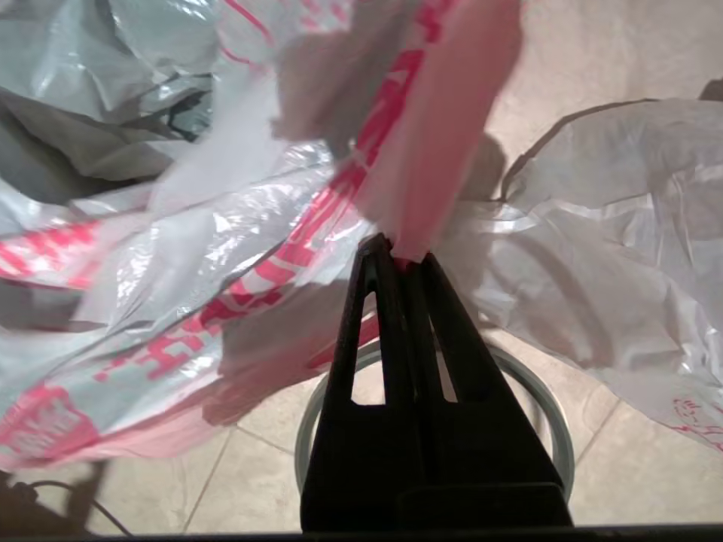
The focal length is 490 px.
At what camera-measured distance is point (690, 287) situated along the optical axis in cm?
25.5

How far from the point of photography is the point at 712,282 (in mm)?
248

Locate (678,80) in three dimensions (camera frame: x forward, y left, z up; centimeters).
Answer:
(38.1, -24.9, 15.0)

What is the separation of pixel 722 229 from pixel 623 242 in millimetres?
53

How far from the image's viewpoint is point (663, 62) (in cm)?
38.0

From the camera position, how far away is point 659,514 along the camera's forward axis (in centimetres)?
46.6

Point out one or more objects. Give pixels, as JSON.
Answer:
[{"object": "pink edge band", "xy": [433, 150]}]

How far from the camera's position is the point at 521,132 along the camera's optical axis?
1.303 ft

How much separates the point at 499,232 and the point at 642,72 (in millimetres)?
171

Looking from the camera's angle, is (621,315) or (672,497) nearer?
(621,315)

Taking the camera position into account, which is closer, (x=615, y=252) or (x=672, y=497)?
(x=615, y=252)

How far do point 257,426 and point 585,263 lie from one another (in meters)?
0.334

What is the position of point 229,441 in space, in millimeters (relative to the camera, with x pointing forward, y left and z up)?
(481, 131, -169)

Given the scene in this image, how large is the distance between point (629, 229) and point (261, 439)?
37.1 centimetres

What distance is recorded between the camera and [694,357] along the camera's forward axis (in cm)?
23.9

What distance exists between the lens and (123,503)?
0.504 meters

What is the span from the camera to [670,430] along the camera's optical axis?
1.462ft
